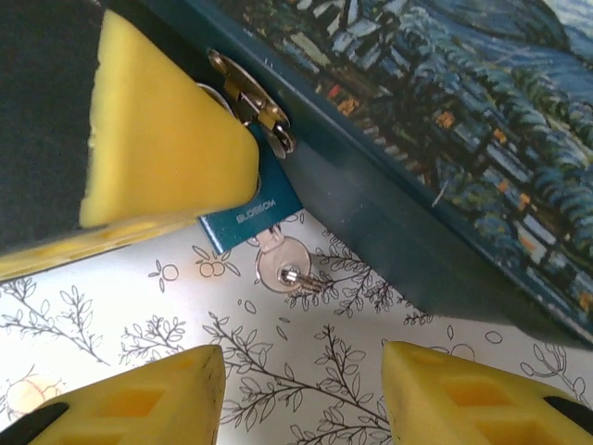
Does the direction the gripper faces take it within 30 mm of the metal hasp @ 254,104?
No.

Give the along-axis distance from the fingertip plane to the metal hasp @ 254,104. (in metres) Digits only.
0.013

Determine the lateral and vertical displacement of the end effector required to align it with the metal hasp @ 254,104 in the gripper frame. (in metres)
0.011 left, 0.062 up

